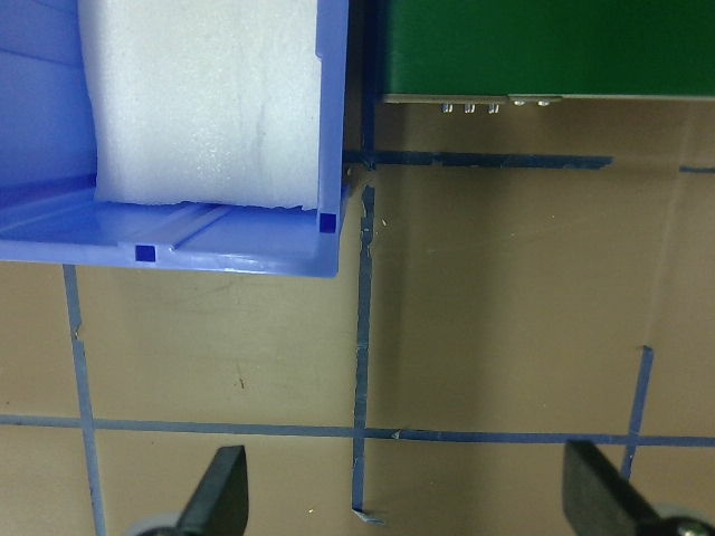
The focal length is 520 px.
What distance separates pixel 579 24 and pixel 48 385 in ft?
1.615

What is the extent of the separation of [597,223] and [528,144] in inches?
3.26

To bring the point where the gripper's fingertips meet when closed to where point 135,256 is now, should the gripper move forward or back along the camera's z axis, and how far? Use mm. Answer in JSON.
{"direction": "forward", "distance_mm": 116}

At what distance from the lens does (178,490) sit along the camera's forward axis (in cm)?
47.6

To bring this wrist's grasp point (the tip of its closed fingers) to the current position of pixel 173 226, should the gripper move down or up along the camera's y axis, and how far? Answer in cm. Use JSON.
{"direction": "up", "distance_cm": 8.4}

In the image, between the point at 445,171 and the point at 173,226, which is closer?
the point at 173,226

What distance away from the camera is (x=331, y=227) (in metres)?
0.273

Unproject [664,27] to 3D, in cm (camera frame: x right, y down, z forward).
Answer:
(17.5, -14.0, 29.9)

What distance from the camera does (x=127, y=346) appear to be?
437mm

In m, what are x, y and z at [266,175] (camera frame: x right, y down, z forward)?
(-0.069, -0.066, 0.372)

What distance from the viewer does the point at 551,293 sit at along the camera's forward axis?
41.5cm

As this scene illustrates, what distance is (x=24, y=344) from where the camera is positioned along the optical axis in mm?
438

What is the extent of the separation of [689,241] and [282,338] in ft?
1.094

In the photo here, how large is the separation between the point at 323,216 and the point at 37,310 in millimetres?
303

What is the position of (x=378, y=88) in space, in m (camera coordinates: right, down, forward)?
(0.010, -0.110, 0.320)

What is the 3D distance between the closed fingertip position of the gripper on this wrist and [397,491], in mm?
346

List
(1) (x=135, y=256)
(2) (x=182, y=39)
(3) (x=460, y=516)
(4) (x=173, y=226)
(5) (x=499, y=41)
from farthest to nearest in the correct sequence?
1. (3) (x=460, y=516)
2. (2) (x=182, y=39)
3. (4) (x=173, y=226)
4. (5) (x=499, y=41)
5. (1) (x=135, y=256)

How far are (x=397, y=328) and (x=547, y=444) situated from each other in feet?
0.572

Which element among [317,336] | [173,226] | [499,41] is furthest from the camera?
[317,336]

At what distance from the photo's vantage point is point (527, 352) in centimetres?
43.0

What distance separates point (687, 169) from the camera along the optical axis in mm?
385

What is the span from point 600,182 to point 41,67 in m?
0.391

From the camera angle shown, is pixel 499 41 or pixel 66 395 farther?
pixel 66 395

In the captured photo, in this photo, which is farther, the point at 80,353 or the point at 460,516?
the point at 460,516

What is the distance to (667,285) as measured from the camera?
0.412 meters

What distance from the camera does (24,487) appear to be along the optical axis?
479mm

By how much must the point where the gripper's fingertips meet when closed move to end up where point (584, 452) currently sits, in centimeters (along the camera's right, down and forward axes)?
(4.6, -1.0, -2.6)
